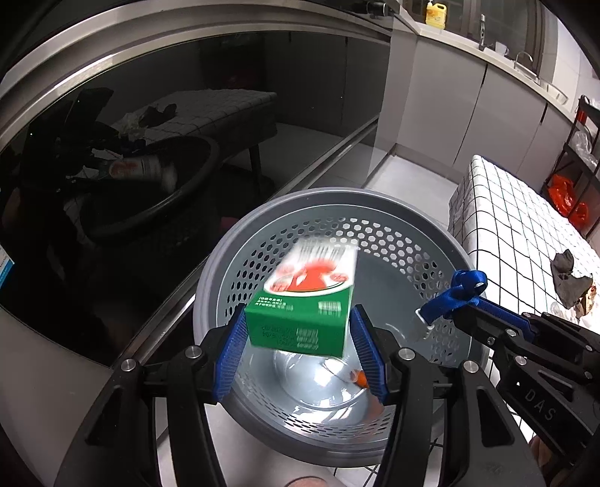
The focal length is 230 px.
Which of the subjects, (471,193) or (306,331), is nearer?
(306,331)

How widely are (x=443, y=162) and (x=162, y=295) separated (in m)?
1.34

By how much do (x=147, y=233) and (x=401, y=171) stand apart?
1.19m

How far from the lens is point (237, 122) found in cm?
22.3

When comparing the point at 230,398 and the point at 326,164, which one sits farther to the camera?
the point at 326,164

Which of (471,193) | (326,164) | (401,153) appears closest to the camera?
(471,193)

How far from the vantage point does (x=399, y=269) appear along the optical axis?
28.7cm

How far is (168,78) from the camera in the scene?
126 millimetres

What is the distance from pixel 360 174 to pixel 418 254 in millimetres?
577

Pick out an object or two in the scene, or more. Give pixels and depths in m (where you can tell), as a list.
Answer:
- dark rag [568, 277]
- grey perforated trash basket [375, 202]: 0.252 m
- orange scrap [360, 378]

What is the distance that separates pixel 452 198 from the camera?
1.617 feet

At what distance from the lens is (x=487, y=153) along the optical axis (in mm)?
808

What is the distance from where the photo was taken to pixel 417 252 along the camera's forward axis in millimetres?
252

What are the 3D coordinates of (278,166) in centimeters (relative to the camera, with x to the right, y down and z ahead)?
(-3.4, -12.7, 33.0)

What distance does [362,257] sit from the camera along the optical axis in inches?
12.27

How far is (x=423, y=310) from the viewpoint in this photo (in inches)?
5.69

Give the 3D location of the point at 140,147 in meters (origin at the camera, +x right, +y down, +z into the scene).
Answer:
(-0.136, -0.088, 0.145)

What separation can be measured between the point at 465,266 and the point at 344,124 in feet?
1.31
